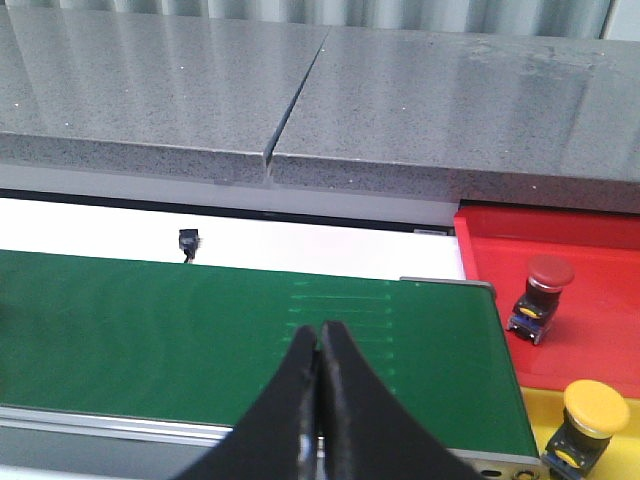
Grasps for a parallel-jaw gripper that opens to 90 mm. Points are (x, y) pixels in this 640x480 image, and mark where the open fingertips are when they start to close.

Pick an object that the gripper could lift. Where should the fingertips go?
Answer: [[507, 282], [577, 307]]

